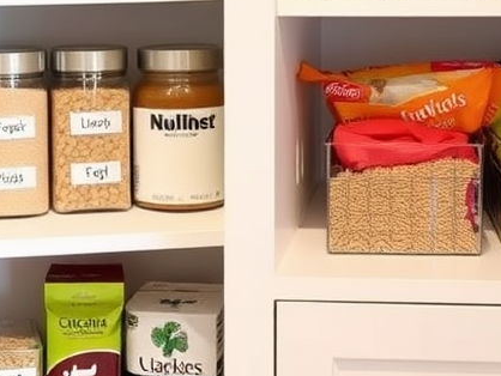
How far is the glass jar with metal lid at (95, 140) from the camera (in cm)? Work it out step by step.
Opposite edges: (91, 46), (90, 212)
True span ≈ 19.9 cm
Span in pixels = √((91 - 90)² + (212 - 46)²) = 166 px
Focal length ≈ 1210 px
Depth = focal length · true span / span in pixels = 1210 · 19.9 / 166 = 145.1 cm
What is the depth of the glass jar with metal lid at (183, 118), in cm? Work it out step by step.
Opposite edges: (177, 46), (179, 211)
True span ≈ 19.8 cm
Span in pixels = √((179 - 177)² + (211 - 46)²) = 165 px
Depth = focal length · true span / span in pixels = 1210 · 19.8 / 165 = 145.2 cm
